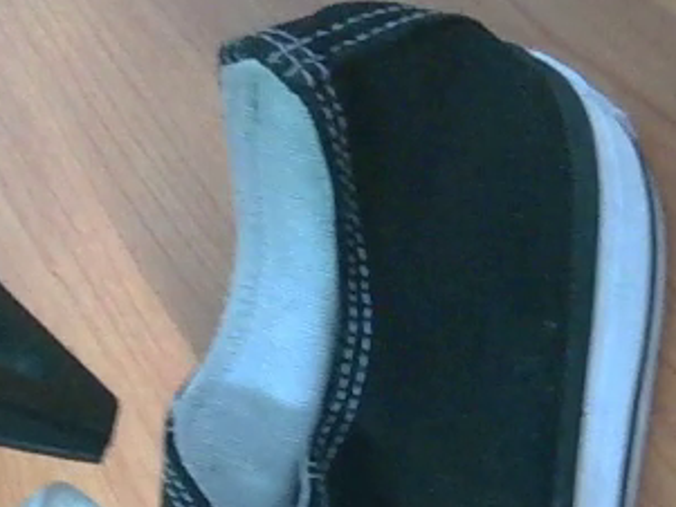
### Find the depth of point <286, 445>. No need to be exact.
around 16 cm

### Quick one: depth of point <201, 490>? No need to be exact.
around 14 cm

### Camera-to-point <360, 223> range? No need to be exact.
around 15 cm

### I want to know how far point <656, 259> is from the camera. No need to be exact.
around 15 cm

### Quick one: depth of point <452, 431>? No need to be exact.
around 15 cm

